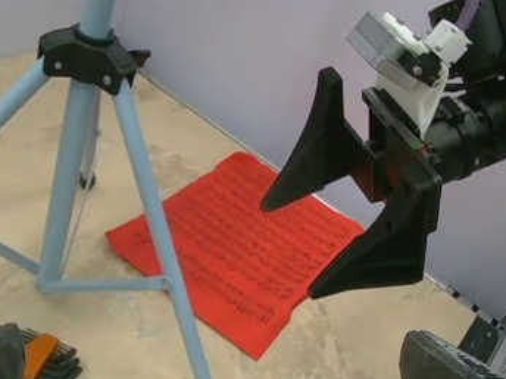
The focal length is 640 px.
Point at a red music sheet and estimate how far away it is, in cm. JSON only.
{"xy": [253, 254], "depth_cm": 73.7}
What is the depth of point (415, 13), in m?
0.752
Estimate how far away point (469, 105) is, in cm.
43.7
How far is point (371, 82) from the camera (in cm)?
82.2
